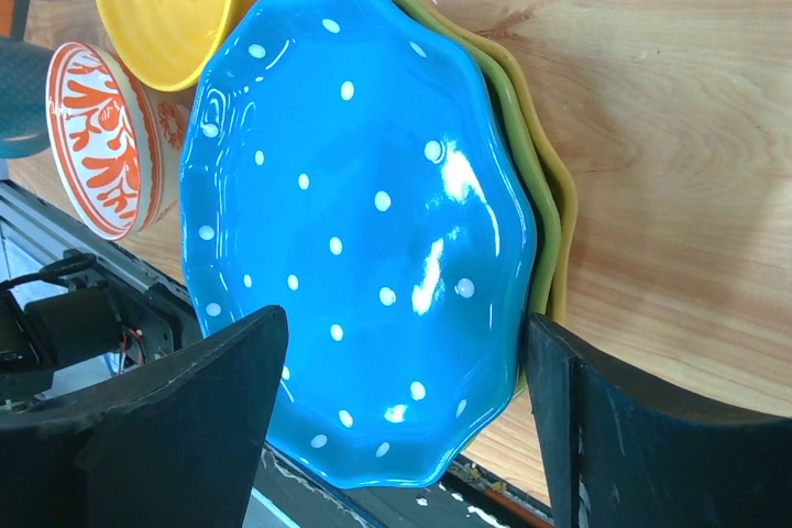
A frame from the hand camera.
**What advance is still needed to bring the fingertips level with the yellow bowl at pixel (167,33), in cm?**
Looks like 17.1 centimetres.

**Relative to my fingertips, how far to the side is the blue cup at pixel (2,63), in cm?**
Best guess: 28.8 centimetres to the left.

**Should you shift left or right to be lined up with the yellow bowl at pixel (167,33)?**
Left.

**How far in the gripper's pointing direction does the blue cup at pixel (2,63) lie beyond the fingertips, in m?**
Approximately 0.234 metres.

